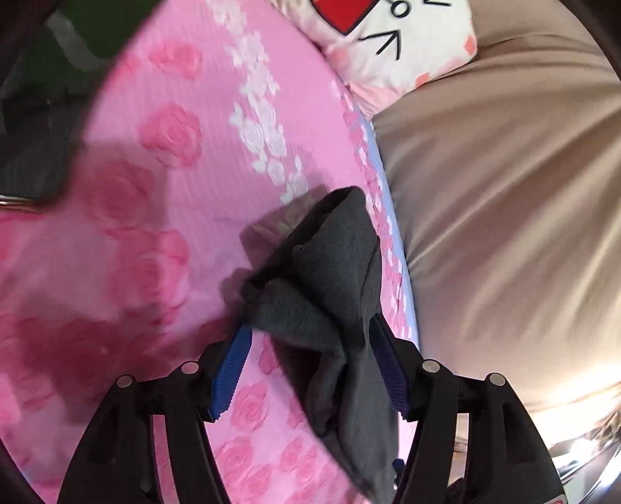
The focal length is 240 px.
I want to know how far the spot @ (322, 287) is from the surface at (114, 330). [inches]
4.0 inches
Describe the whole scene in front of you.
My black gripper fingers, with blue inner pads, are open around a crumpled dark grey cloth lying on a pink sheet printed with roses and white flowers. A white cushion with a red heart and black line drawings is at the top, next to a large beige padded surface on the right. A dark, glossy object is partly visible at the upper left.
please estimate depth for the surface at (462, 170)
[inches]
16.4 inches
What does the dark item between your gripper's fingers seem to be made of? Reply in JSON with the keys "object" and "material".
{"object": "dark grey item", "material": "fabric"}
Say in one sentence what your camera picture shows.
It shows a two-fingered gripper reaching for a bunched-up dark piece of fabric on a pink floral sheet, with a white cushion and a beige padded surface behind.
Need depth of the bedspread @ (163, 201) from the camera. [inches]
3.6 inches
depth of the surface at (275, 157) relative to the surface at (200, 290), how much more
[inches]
2.6 inches
